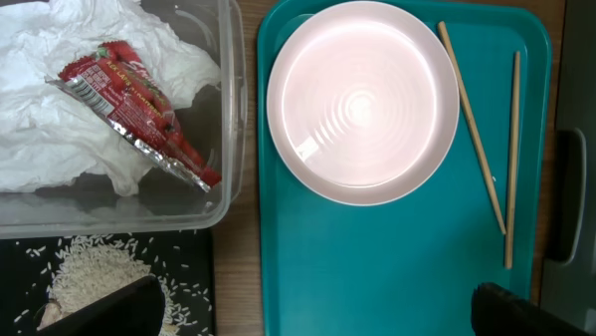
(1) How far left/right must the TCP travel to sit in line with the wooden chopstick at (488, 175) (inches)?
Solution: My estimate is 7.2 inches right.
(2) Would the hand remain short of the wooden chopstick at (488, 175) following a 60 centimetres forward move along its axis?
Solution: no
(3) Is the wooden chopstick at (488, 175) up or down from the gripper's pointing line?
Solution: Move the gripper down.
